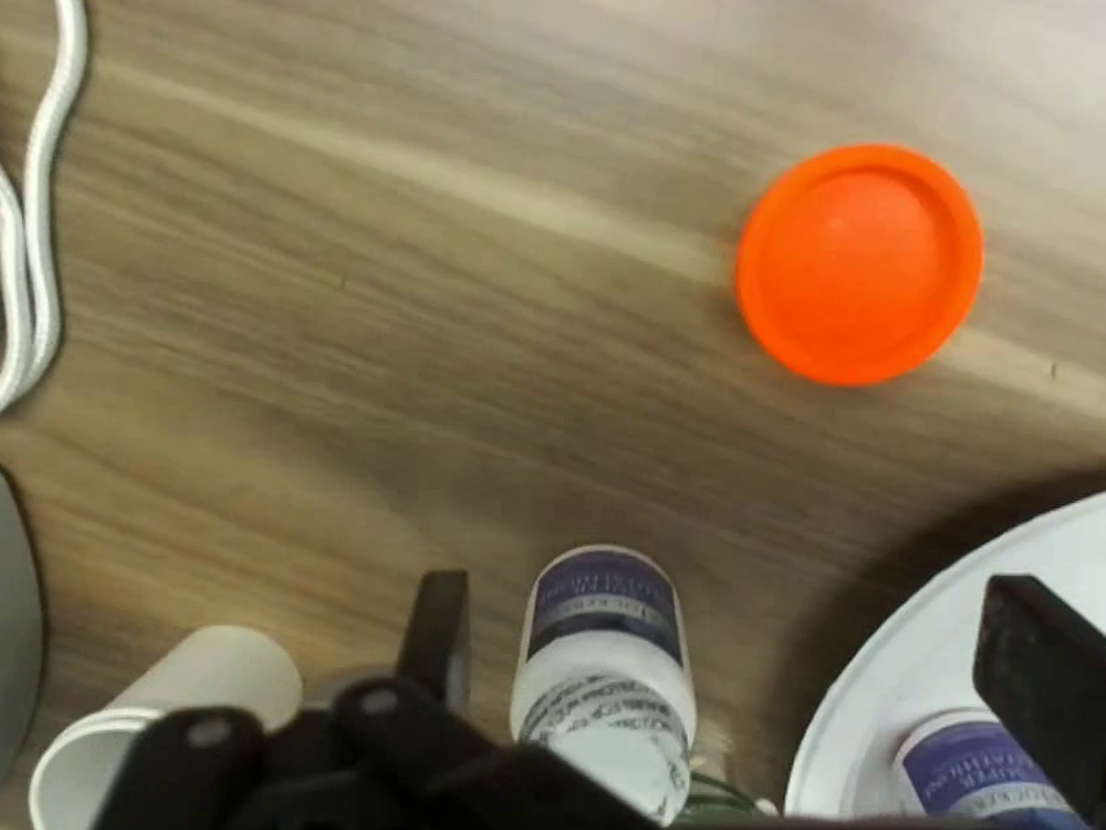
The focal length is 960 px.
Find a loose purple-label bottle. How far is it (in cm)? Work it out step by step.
Location: (606, 650)
Edge pixels: (518, 661), (695, 694)
Span in the image = √((695 − 518)² + (694 − 661)²) = 180 px
Real span ≈ 4.4 cm
Distance from the camera = focal length × real span ÷ span in the image = 960 × 4.4 ÷ 180 = 23.5 cm
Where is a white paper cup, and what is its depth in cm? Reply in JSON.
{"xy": [198, 684], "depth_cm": 26.6}
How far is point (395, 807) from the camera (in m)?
0.104
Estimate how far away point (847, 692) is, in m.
0.272
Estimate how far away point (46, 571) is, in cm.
30.1
